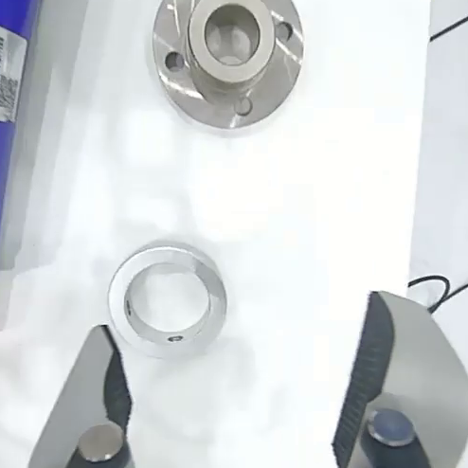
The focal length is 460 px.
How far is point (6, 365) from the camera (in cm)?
21.5
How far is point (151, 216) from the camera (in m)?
0.201
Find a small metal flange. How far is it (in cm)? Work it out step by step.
Pixel: (227, 45)
Edges: (153, 44), (303, 44)
Span in pixels = 303 - 153 = 150 px
Physical span ≈ 5.9 cm
Distance = focal length × physical span / span in pixels = 460 × 5.9 / 150 = 18.1 cm
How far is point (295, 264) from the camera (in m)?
0.214
